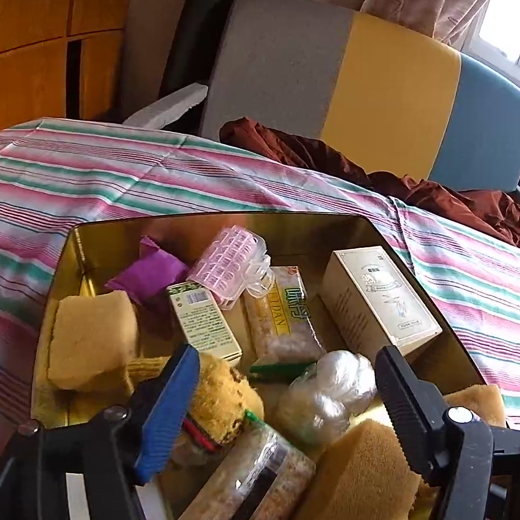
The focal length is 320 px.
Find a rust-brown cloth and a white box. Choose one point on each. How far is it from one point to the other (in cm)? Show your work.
Rust-brown cloth: at (491, 213), depth ~ 61.2 cm
White box: at (376, 309), depth ~ 21.7 cm
Offset across the image ~ 43.1 cm
Depth offset = 61.2 - 21.7 = 39.5 cm
Distance = sqrt(offset across the image**2 + depth offset**2) = sqrt(43.1**2 + 39.5**2) = 58.5 cm
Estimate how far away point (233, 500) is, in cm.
11.5
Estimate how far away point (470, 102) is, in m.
0.814
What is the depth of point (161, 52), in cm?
100.1
